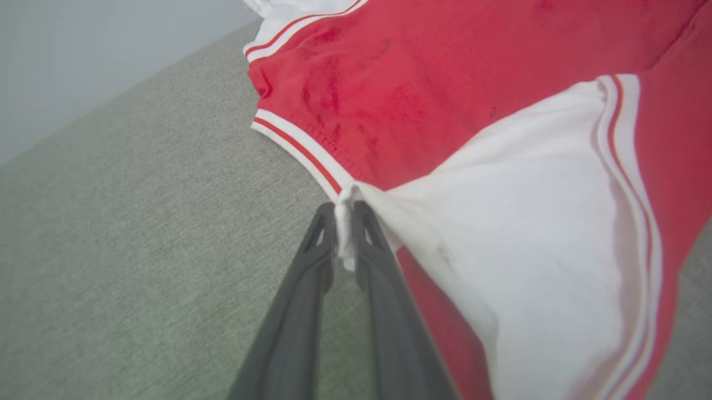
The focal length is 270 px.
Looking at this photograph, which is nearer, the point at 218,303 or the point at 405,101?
the point at 218,303

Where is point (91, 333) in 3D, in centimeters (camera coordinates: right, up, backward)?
(-12.9, -7.0, -12.5)

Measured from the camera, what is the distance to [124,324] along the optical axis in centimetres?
12.4

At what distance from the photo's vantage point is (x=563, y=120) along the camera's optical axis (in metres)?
0.125

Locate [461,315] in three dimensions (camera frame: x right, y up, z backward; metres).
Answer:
(0.040, -0.048, -0.104)

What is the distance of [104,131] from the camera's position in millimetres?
224

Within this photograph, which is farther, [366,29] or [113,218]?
[366,29]

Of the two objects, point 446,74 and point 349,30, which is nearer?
point 446,74

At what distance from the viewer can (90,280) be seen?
141mm

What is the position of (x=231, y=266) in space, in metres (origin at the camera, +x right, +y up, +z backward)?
(-0.060, -0.036, -0.130)

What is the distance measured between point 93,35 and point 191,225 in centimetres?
38.8

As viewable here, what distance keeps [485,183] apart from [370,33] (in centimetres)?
14.4

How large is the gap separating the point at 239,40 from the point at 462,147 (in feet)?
0.775

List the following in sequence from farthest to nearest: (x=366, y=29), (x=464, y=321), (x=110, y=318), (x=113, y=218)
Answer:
(x=366, y=29) → (x=113, y=218) → (x=110, y=318) → (x=464, y=321)

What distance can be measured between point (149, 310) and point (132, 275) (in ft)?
0.082

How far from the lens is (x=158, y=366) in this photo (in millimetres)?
112

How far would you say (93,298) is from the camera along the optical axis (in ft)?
0.442

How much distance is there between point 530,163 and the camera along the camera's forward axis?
121mm

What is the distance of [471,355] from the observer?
0.318ft

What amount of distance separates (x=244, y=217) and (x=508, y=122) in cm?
14.3

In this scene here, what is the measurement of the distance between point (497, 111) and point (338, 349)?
139mm

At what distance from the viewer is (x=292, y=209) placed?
14.0 centimetres

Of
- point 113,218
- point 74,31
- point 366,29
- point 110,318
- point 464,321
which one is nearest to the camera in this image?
point 464,321
